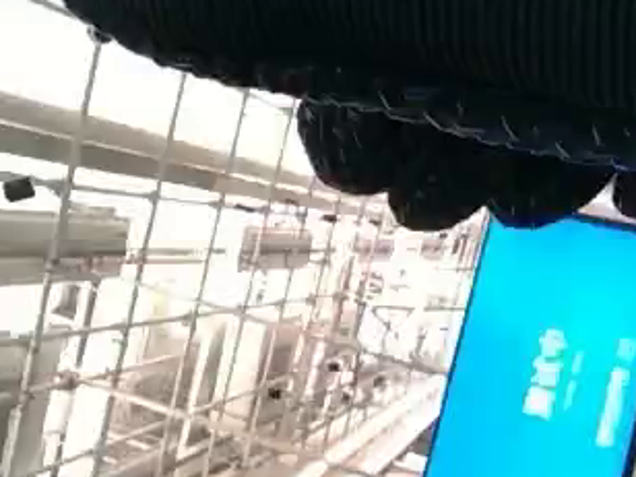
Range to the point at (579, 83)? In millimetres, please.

60 mm

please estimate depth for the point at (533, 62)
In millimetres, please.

61 mm

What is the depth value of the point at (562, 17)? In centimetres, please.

6 cm

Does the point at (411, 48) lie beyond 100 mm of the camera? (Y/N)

N

